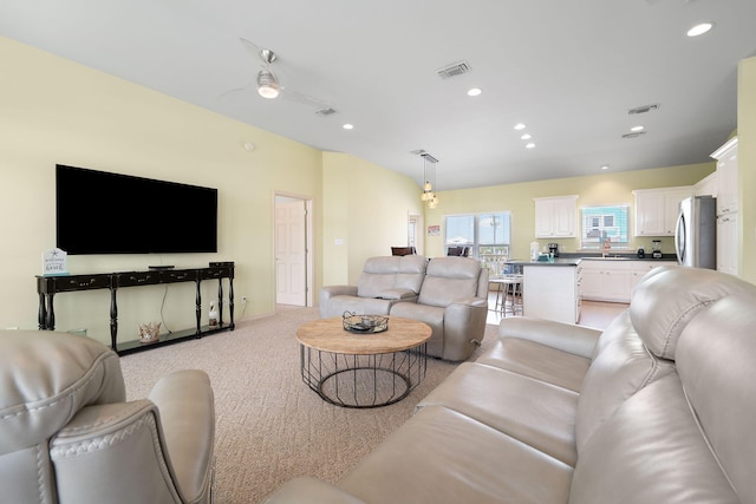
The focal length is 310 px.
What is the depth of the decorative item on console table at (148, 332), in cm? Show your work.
Edges: (138, 330), (160, 330)
True size: about 25.1 cm
Size in pixels = 160 - 138 = 22 px
Depth = focal length * true size / size in pixels = 310 * 25.1 / 22 = 353.7 cm
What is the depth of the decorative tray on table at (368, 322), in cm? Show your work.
Edges: (342, 321), (388, 326)
True size: about 36.4 cm
Size in pixels = sqrt((388 - 342)^2 + (326 - 321)^2) = 46 px
Depth = focal length * true size / size in pixels = 310 * 36.4 / 46 = 245.3 cm
